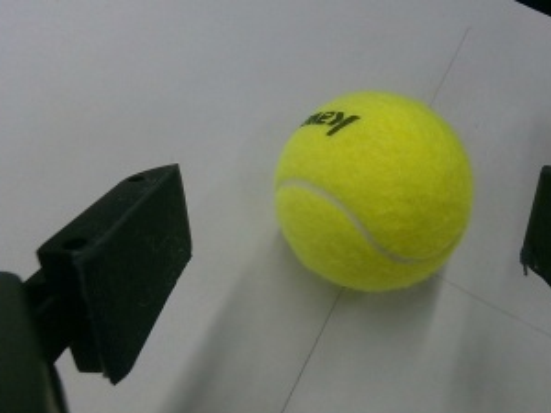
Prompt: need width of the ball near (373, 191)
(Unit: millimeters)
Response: roughly 60mm

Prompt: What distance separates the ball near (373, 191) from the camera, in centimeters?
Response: Looks like 10.6cm.

